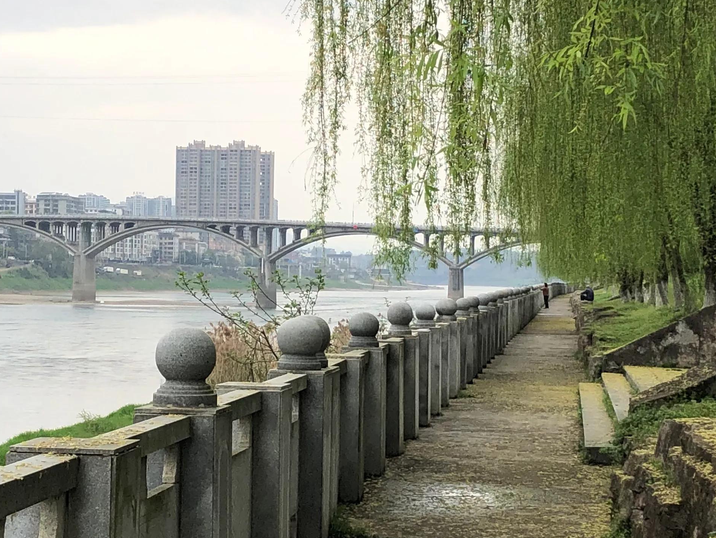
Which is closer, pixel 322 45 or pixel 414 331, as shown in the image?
pixel 322 45

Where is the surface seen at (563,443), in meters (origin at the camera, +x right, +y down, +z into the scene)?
(2.13, 1.81, 14.07)

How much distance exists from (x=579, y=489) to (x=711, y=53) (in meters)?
4.04

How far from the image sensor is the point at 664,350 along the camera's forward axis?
1803cm

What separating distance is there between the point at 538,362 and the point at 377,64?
19175 millimetres

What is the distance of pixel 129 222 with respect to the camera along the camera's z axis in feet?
232

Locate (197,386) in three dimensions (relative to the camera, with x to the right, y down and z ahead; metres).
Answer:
(-0.71, 0.52, 5.94)

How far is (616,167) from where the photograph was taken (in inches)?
469

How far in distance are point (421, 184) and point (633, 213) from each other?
7.66 metres

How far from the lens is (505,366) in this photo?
25.3 m

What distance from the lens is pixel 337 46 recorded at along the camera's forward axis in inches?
292

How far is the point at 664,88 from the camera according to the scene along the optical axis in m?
8.81

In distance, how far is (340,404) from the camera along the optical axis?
33.4 feet

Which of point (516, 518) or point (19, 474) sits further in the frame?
point (516, 518)

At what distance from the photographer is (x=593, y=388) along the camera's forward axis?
18.7 metres

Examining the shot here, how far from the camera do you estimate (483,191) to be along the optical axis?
10597 millimetres

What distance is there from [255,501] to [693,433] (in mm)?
2361

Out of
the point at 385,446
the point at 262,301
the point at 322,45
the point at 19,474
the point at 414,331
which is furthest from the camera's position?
the point at 262,301

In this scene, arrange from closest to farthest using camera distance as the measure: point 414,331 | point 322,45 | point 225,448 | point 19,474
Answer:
1. point 19,474
2. point 225,448
3. point 322,45
4. point 414,331

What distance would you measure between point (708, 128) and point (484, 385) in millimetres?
10164

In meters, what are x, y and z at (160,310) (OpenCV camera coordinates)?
(-11.08, 2.31, 75.26)

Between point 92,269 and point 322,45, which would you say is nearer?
point 322,45

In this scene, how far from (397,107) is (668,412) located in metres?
4.59
